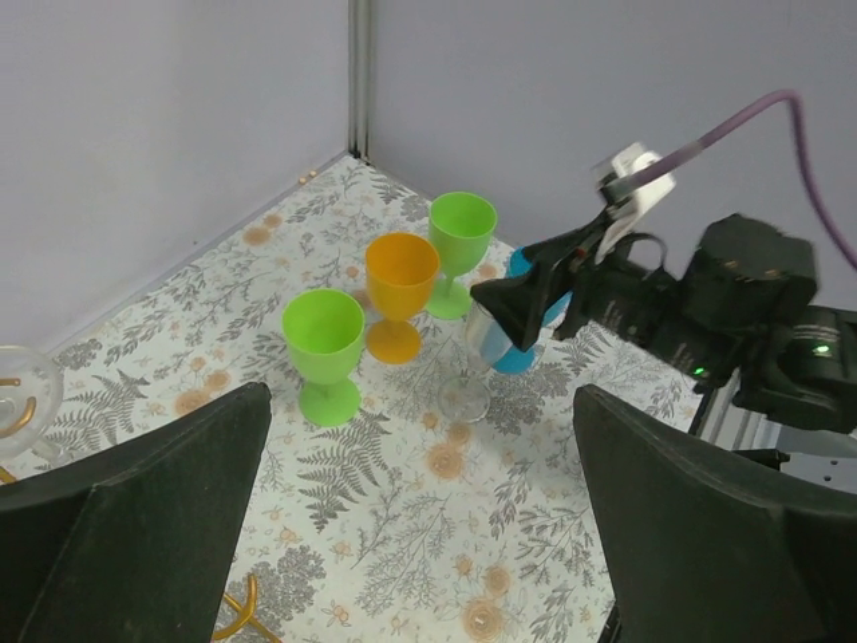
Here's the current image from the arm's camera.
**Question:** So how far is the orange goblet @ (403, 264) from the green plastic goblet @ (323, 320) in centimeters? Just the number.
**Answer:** 12.5

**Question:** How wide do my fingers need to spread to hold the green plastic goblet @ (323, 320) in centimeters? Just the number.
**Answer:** 6.8

